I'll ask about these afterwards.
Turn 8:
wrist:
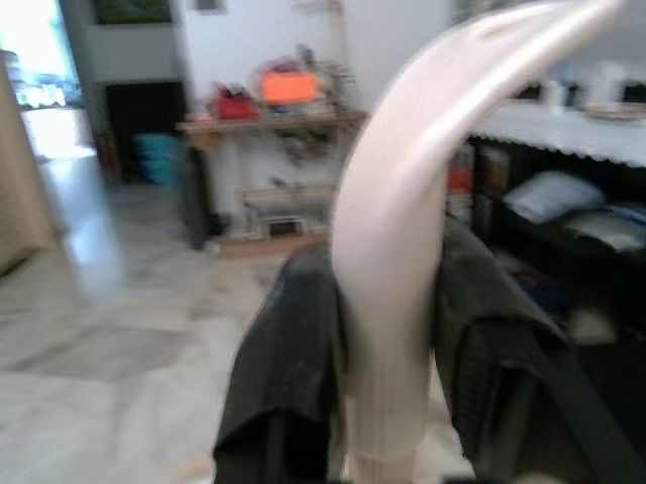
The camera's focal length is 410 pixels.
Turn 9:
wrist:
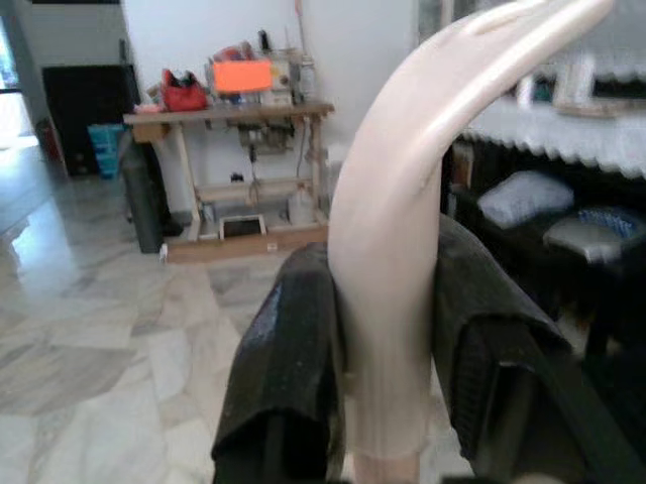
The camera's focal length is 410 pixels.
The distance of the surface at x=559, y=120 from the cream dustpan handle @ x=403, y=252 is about 1198 mm.
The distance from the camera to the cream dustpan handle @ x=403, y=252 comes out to 68 mm.
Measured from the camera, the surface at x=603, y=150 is 933 mm away.
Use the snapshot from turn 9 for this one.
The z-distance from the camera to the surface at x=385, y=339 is 77 mm.
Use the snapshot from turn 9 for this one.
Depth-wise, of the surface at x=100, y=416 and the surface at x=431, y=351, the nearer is the surface at x=431, y=351.
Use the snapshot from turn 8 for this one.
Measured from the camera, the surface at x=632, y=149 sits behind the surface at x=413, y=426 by 884 mm.
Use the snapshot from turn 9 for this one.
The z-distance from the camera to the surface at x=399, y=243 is 68 mm.
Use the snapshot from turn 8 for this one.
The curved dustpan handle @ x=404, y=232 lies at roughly 66 mm from the camera.
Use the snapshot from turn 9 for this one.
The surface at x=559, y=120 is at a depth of 1058 mm.
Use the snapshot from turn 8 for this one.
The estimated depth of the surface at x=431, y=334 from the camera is 78 mm.
